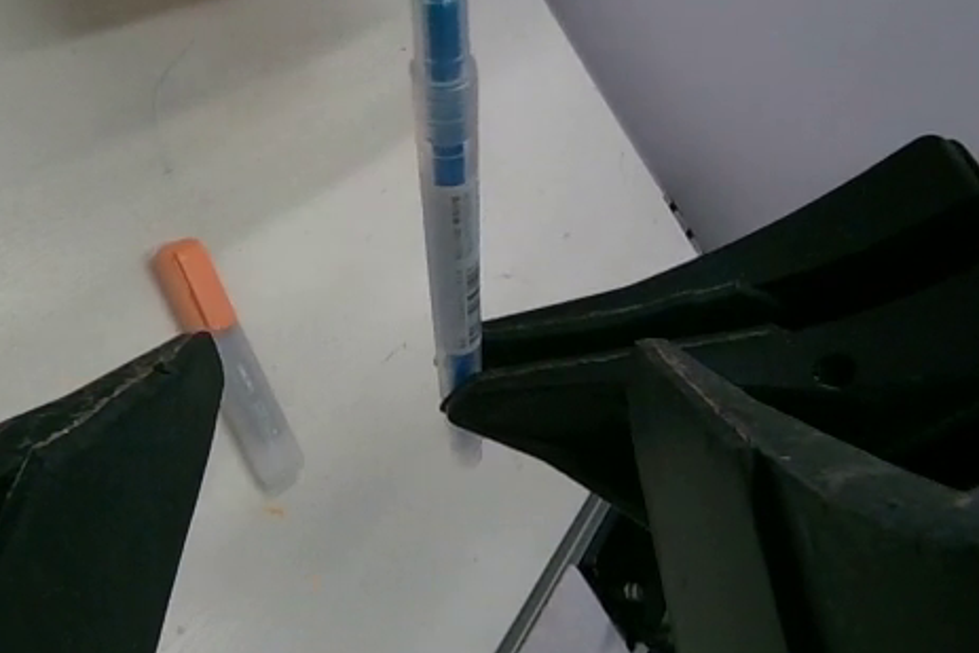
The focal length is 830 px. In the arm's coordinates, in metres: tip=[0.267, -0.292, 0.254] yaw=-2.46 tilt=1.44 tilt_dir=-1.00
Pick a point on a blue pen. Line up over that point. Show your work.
Blue pen: at (445, 64)
Spot straight below the gripper: (5, 536)
Gap right in the image ≈ -0.030 m (measured parallel to the ground, though from here the point appears right of the landing spot)
Gap up in the image ≈ 0.024 m
Image right, in the arm's axes = (cos(yaw), sin(yaw)) = (cos(-2.46), sin(-2.46)) = (-0.777, -0.630)
Image up, in the arm's axes = (-sin(yaw), cos(yaw)) = (0.630, -0.777)
Move = gap right · image right + gap up · image up = -0.030 · (-0.777, -0.630) + 0.024 · (0.630, -0.777) = (0.038, 0.000) m
Target = tip + move = (0.267, -0.292) + (0.038, 0.000) = (0.305, -0.292) m
Distance to move = √(0.038² + 0.000²) = 0.038 m
Lined up before moving (within 0.02 m)? 0.038 ≥ 0.02, so no
